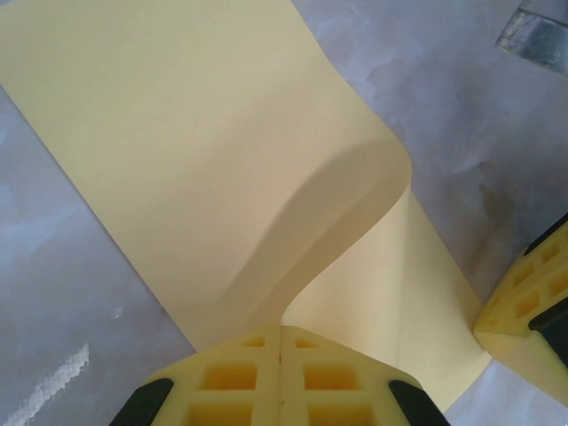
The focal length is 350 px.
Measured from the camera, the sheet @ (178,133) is 0.11 meters away.
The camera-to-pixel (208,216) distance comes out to 0.11 meters.
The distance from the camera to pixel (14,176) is 0.10 meters.
